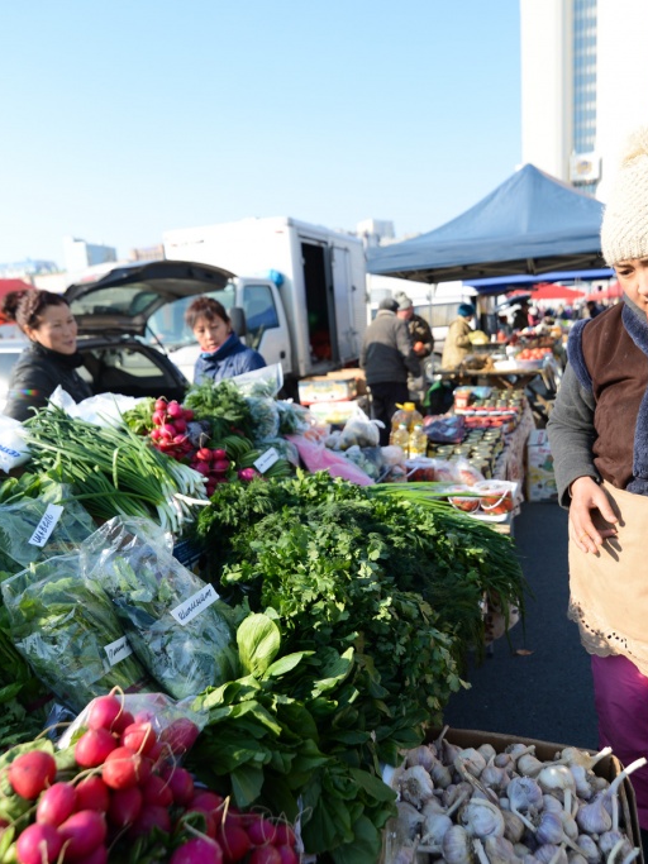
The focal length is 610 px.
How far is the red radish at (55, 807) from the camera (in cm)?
87.5
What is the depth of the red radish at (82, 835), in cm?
85.9
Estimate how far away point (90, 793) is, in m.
0.90
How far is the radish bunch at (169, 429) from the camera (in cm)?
268.9
